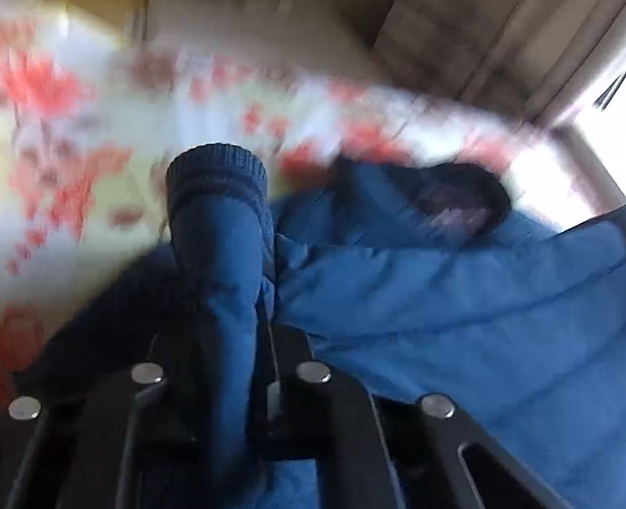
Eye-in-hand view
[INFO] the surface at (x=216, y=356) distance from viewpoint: 4 inches
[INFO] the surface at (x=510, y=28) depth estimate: 26 inches
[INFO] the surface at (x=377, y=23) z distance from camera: 43 inches
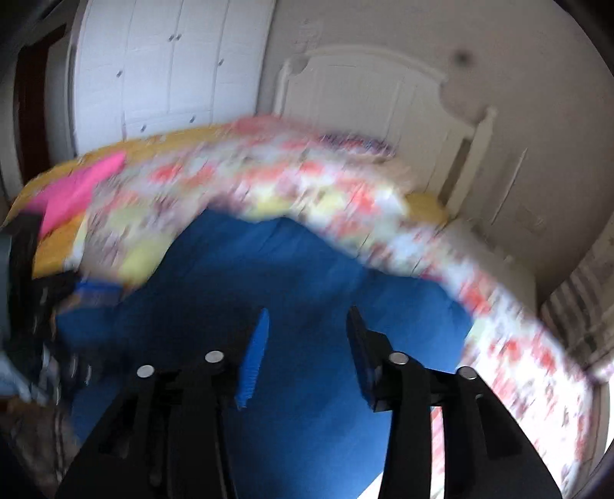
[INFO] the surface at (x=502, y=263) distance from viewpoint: 29 inches
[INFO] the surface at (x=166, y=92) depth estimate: 51 inches
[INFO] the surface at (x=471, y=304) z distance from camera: 13 inches
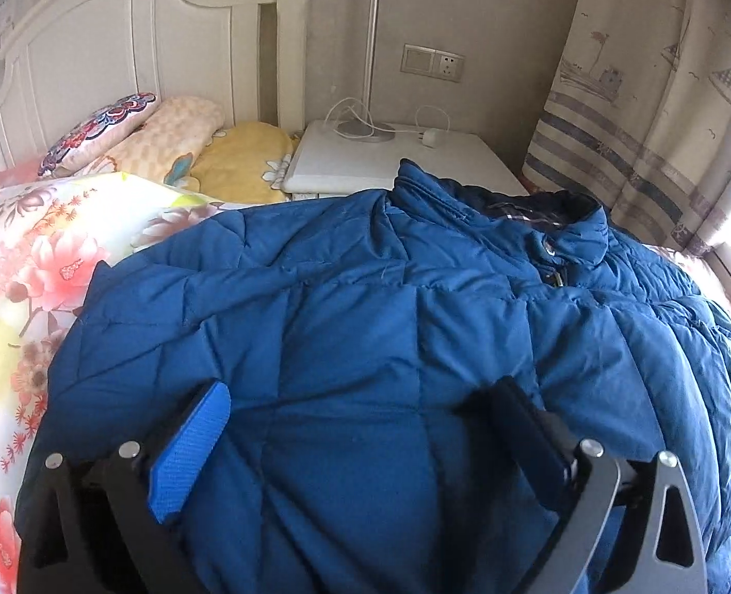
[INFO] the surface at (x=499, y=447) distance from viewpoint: 4 inches
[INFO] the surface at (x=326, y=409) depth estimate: 4 inches
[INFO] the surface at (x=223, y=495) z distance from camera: 3 inches
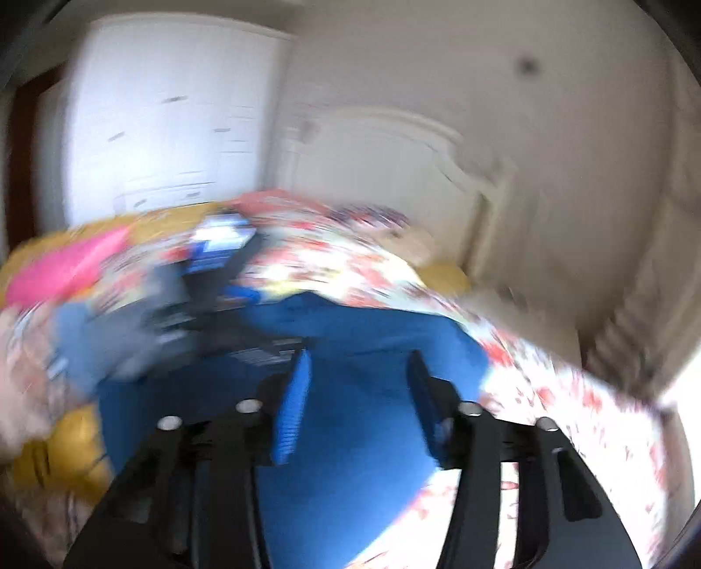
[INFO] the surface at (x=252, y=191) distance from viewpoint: 84 inches
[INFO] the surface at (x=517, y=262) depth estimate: 41 inches
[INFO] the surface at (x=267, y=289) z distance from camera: 17 inches
